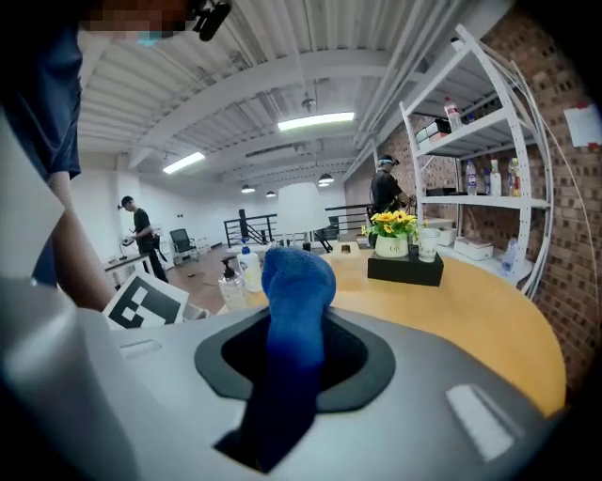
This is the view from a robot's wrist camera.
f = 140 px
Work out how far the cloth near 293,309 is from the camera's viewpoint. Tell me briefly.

Around 0.08 metres.

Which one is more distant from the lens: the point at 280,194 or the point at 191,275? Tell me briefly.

The point at 191,275.

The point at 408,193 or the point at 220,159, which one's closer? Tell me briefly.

Pretty sure it's the point at 408,193.

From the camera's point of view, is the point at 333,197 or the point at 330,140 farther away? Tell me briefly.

The point at 333,197 is further.

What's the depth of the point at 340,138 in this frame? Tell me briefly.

3.07 metres, roughly.

